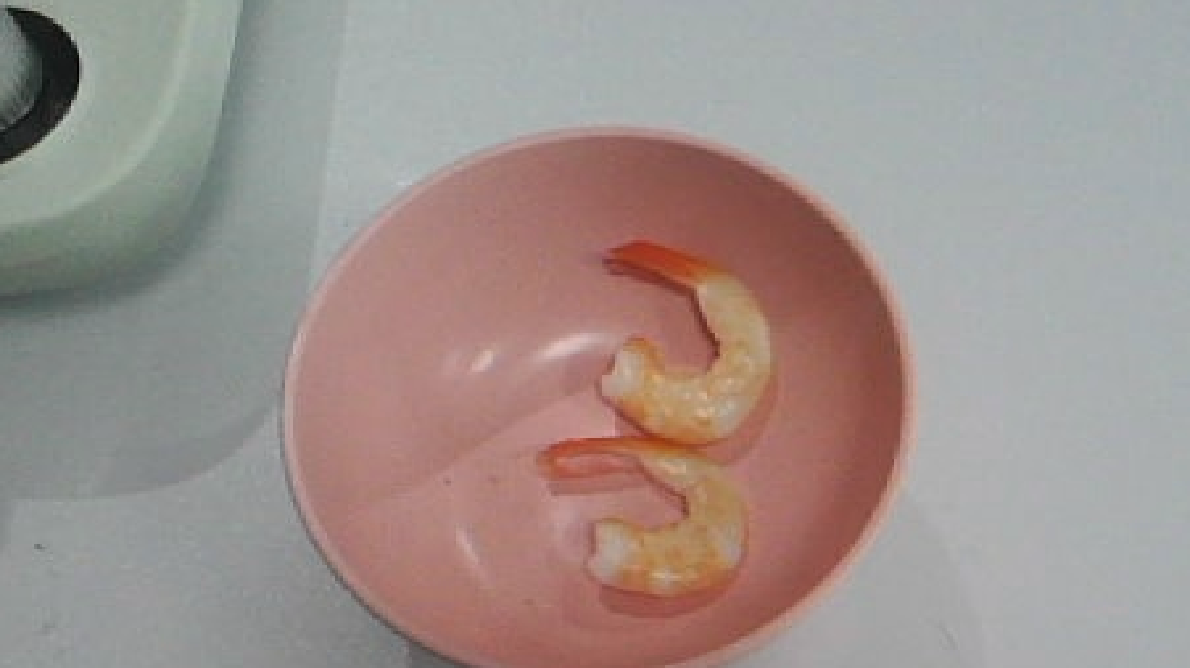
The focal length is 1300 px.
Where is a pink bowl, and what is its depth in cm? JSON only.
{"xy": [460, 331], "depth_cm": 32.1}
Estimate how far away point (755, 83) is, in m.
0.385
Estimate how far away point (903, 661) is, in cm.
30.9
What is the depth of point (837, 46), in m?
0.389
